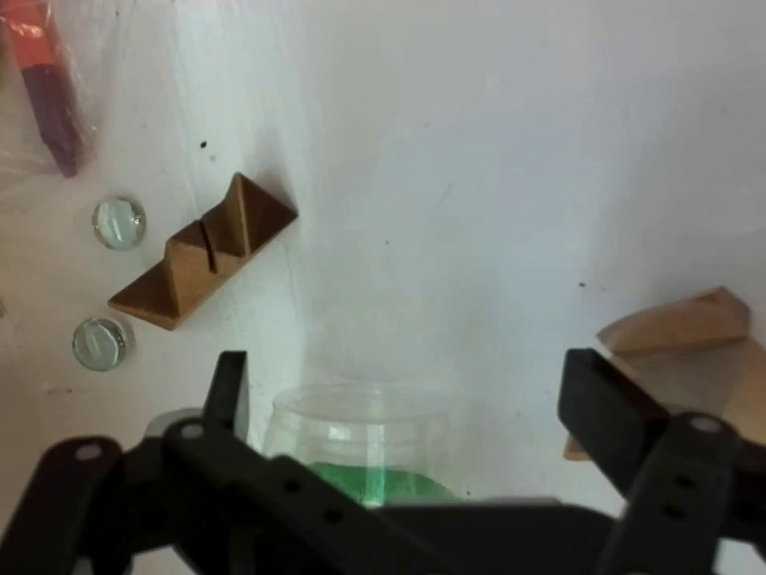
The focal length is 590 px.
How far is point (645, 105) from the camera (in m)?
0.16
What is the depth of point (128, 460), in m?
0.11
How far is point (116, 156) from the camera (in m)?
0.20
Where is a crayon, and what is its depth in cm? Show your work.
Location: (58, 130)
Edge pixels: (27, 91), (68, 76)
Apparent span = √((68 - 27)² + (91 - 76)²) = 44 px
True span ≈ 1.4 cm
Depth = focal length · true span / apparent span = 590 · 1.4 / 44 = 18.8 cm
